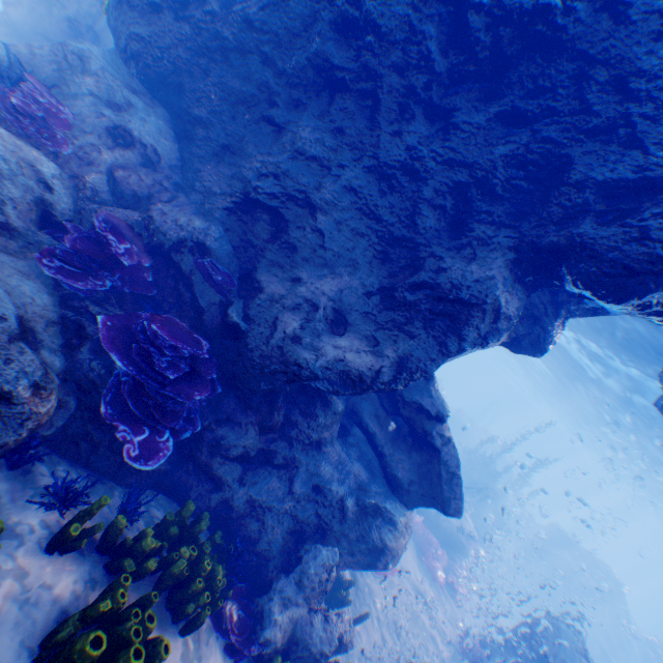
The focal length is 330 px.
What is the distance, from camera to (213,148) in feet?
23.8

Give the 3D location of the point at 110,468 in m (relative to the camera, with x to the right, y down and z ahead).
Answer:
(-3.44, 2.14, 5.16)

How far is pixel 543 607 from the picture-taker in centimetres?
2288

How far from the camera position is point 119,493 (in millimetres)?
5020

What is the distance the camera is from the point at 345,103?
20.5ft

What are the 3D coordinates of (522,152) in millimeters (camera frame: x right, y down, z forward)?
(3230, -3020, 5602)

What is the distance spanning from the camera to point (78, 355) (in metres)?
4.64

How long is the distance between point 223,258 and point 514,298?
554 cm

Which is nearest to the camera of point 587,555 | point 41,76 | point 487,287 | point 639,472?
point 487,287

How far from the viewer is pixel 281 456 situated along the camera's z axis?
21.4ft

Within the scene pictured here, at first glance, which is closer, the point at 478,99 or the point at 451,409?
the point at 478,99

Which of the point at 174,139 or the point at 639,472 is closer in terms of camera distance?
the point at 174,139

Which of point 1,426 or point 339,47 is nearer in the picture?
point 1,426

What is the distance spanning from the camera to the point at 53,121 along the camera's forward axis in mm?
5590

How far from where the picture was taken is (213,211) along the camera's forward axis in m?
6.73

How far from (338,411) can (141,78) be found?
28.7 ft

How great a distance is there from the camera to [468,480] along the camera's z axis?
26.0 meters

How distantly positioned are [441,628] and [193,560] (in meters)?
11.7

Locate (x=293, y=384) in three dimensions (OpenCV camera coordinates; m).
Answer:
(-0.73, 1.03, 6.40)

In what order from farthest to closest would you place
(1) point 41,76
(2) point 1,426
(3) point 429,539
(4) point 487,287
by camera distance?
1. (3) point 429,539
2. (1) point 41,76
3. (4) point 487,287
4. (2) point 1,426

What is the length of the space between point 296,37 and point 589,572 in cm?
3729

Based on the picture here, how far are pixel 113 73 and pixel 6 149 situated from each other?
4098 mm

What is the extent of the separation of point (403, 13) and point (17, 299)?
7062 mm
